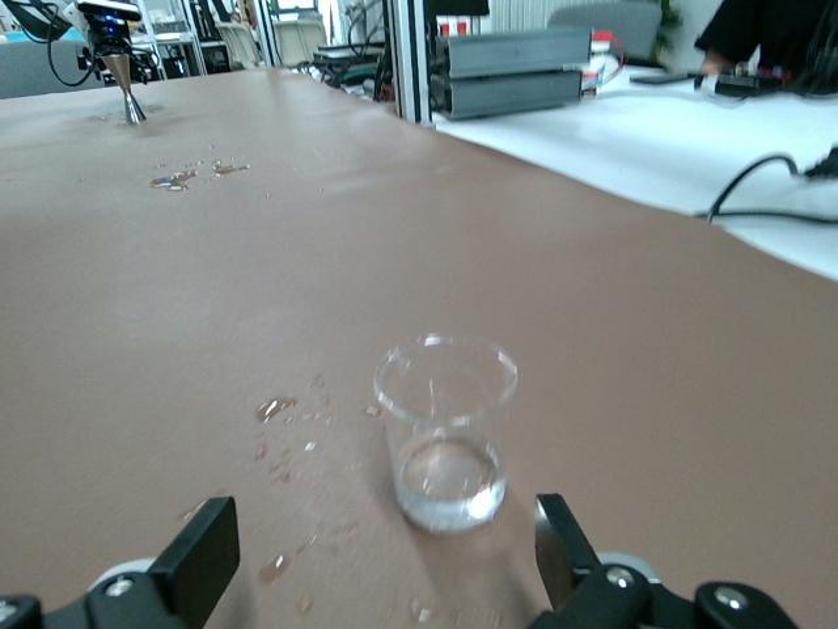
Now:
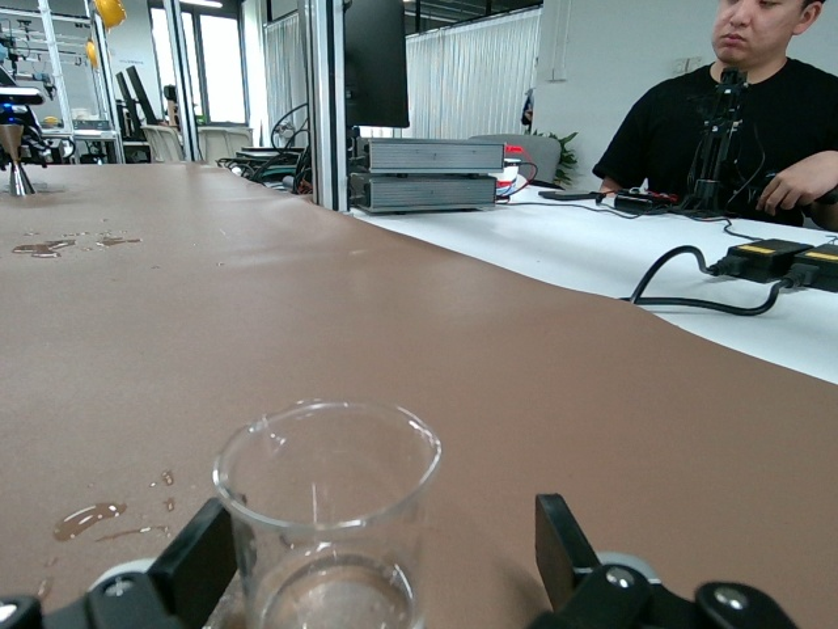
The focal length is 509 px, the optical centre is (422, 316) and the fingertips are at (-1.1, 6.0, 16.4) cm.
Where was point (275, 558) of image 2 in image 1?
[408, 436]
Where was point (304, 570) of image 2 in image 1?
[426, 444]
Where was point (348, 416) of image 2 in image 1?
[453, 347]
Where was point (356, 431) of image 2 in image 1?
[459, 358]
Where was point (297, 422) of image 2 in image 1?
[419, 352]
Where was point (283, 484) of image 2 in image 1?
[412, 391]
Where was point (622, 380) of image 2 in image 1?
[685, 301]
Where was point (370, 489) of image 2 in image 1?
[466, 393]
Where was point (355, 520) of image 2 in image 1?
[460, 417]
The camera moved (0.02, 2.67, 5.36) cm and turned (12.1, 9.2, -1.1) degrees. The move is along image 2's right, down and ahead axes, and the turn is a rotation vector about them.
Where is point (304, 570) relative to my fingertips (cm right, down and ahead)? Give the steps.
Same point in image 1: (426, 444)
Lens distortion: small, but the parallax is too slight for a reliable depth
Estimated depth ≈ 14.8 cm
Right of the camera = (x − centre x) × depth / focal length = (304 − 422) × 14.8 / 509 = -3.4 cm
Down from the camera = (y − centre y) × depth / focal length = (570 − 316) × 14.8 / 509 = 7.4 cm
Offset = (right, down, depth) − fingertips = (-3.4, 7.4, 14.8) − (-1.1, 6.0, 16.4) = (-2.3, 1.4, -1.6) cm
Is that point where the fingertips would close? maybe
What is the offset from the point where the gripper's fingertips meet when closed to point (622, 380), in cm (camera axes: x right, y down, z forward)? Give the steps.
Same point in image 1: (685, 301)
Lens distortion: small
Without the rotation = (685, 301) rotated by (-12.1, -9.2, 1.1) degrees = (591, 411)
Disparity in x = 591 − 622 = -31 px
Pixels from centre = 591 − 422 = 169 px
Depth = (focal length × move right − pixels from centre × move ahead) / disparity = (509 × 0.02 − 169 × 5.36) / (-31) = (10.18 − 905.84) / (-31) = -895.66 / (-31) = 28.9 cm
Right of the camera ≈ 11.5 cm
Down from the camera ≈ 3.7 cm
Offset = (right, down, depth) − fingertips = (11.5, 3.7, 28.9) − (-1.1, 6.0, 16.4) = (12.6, -2.3, 12.5) cm
Is that point where the fingertips would close? no
